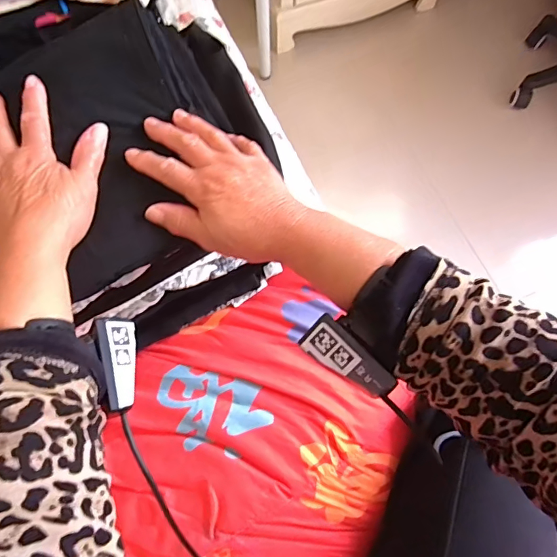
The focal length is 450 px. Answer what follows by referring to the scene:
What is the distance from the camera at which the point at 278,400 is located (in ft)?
1.640

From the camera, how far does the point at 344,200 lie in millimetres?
1160

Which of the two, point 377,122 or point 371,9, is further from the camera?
point 377,122

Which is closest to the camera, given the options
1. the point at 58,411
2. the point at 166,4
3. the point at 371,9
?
the point at 58,411

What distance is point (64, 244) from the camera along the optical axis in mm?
331

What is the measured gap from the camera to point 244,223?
0.328 metres

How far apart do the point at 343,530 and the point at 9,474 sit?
360 millimetres

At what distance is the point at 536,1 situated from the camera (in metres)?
1.460

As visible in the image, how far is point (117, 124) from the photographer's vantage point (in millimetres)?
380

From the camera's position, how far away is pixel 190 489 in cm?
47.1

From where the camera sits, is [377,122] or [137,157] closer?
[137,157]

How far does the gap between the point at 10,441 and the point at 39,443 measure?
0.044 ft

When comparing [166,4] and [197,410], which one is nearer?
[197,410]

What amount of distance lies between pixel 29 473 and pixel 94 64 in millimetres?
315

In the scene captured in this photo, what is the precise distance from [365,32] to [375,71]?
0.381ft

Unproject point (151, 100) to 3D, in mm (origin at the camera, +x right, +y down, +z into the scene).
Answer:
(-108, -151, 381)

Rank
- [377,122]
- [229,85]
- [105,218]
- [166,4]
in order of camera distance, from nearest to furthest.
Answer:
[105,218] → [229,85] → [166,4] → [377,122]

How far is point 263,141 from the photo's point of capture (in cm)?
41.6

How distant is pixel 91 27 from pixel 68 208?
0.159 meters

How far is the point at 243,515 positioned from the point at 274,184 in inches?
13.39

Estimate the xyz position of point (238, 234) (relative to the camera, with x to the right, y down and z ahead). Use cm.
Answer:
(-2.9, -3.2, 32.7)

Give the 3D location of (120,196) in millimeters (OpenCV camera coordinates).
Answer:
(-129, -67, 366)

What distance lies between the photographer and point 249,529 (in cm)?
46.3
